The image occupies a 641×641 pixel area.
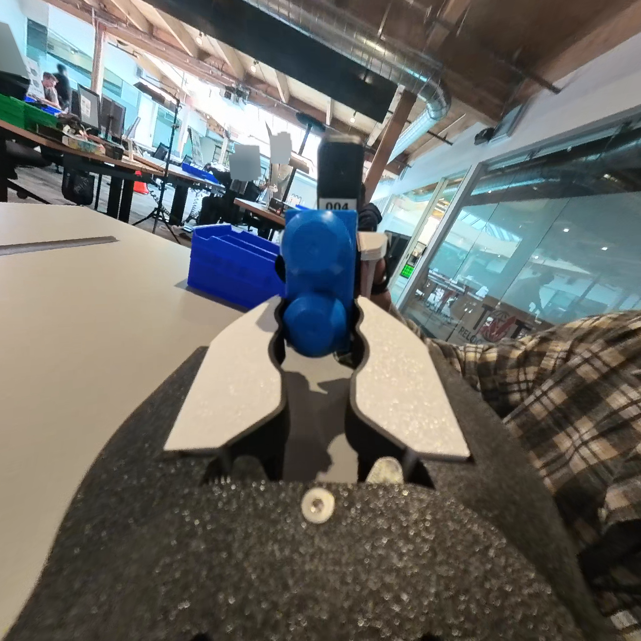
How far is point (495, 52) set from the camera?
2582 mm

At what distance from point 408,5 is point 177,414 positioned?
459.7 cm

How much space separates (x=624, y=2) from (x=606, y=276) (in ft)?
7.651

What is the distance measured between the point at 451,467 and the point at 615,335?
391 mm

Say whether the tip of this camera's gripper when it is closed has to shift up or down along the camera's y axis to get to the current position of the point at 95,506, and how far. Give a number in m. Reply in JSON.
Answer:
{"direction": "down", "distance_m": 0.046}

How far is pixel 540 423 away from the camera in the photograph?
317mm

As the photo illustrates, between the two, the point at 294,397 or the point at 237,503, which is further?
the point at 294,397

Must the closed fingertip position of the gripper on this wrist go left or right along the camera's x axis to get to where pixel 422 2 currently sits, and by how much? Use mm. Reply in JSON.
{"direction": "right", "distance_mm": 1086}

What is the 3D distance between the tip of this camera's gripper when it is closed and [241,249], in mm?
351

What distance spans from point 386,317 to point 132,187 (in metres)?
3.675

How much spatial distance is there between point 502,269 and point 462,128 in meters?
3.419

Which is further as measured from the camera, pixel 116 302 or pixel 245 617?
pixel 116 302

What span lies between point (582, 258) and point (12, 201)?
473.6 centimetres

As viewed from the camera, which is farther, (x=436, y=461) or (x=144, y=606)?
(x=436, y=461)

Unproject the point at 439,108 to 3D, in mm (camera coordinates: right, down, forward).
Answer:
(1446, -2570, 3258)

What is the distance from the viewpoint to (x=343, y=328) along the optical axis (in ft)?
0.361

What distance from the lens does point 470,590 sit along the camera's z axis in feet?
0.133

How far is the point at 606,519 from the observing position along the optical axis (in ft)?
0.759

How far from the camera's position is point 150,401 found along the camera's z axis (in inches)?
2.85

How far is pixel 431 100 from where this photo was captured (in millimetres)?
3181

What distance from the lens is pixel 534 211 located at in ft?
8.272

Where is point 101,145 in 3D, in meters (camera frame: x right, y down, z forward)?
(-1.567, -1.252, 1.926)

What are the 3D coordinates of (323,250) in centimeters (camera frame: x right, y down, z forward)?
(0.1, -2.5, 9.8)

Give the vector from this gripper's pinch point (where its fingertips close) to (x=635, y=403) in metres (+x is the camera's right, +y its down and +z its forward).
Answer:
(0.301, 0.089, 0.113)

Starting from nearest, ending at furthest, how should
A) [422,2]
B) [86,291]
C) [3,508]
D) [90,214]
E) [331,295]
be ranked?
[331,295], [3,508], [86,291], [90,214], [422,2]

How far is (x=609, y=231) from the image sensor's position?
1837 millimetres

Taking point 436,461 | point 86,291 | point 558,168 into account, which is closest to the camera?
point 436,461
